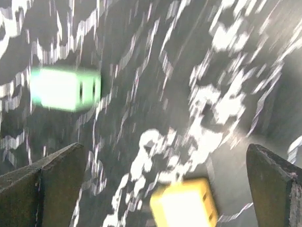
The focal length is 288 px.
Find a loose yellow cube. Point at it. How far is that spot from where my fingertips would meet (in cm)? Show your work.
Where the fingertips would meet: pixel (164, 149), depth ≈ 14.9 cm
Loose yellow cube: pixel (183, 209), depth ≈ 22.8 cm
Ahead = object depth - fingertip depth = 22.8 - 14.9 = 7.9 cm
Right of the fingertips ≈ 1.1 cm
Down from the fingertips ≈ 5.7 cm
Distance = sqrt(ahead^2 + right^2 + down^2) = sqrt(7.9^2 + 1.1^2 + 5.7^2) = 9.8 cm
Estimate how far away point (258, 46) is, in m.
0.21
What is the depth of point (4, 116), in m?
0.32
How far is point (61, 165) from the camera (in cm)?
11.9
